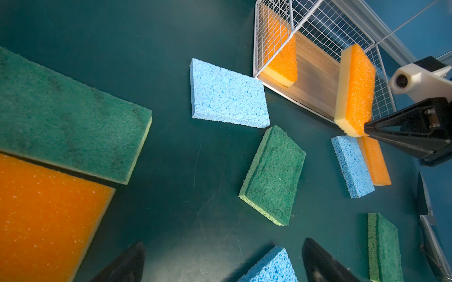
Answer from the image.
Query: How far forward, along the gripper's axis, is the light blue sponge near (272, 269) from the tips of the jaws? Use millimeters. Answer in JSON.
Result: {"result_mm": 38}
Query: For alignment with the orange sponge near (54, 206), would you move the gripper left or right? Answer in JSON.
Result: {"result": "left"}
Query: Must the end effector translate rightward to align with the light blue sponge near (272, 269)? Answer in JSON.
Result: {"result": true}
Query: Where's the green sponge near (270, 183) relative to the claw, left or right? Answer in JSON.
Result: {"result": "right"}
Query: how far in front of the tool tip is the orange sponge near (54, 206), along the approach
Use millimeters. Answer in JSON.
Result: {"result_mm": 20}
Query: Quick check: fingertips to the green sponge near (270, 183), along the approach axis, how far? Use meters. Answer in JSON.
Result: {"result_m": 0.097}
